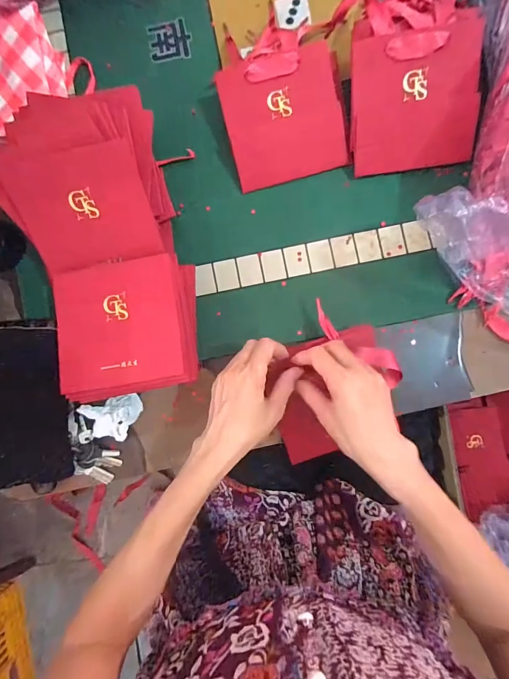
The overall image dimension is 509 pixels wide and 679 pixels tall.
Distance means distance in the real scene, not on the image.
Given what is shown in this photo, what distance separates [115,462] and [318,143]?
1.582 ft

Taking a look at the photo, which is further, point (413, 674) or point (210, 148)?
point (210, 148)

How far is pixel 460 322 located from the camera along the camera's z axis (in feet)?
1.422

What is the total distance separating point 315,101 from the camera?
1.398ft

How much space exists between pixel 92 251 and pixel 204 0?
38.4 cm

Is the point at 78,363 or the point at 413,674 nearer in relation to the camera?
the point at 413,674

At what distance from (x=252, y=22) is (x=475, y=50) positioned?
28.1 cm

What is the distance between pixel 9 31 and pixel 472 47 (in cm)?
53.4

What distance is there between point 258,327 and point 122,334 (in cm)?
16.6

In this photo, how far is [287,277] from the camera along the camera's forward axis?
0.449m

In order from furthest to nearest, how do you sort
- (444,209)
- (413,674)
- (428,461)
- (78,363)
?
(428,461) → (78,363) → (444,209) → (413,674)

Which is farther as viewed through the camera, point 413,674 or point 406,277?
point 406,277

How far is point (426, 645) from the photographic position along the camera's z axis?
30.1 cm

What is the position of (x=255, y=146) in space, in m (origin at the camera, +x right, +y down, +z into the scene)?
(0.002, -0.244, 0.439)

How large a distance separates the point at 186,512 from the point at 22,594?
0.918 metres

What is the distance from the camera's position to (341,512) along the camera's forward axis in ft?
1.589

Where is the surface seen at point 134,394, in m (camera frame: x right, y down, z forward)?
(-0.155, 0.071, 0.448)

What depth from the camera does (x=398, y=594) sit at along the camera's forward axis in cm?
41.9

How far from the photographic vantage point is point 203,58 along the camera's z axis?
0.465m

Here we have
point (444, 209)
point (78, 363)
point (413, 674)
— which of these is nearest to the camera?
point (413, 674)

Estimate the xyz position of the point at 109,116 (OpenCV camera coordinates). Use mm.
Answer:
(-153, -236, 368)

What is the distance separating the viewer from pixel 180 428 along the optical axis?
0.458 metres

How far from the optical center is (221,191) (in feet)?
1.502
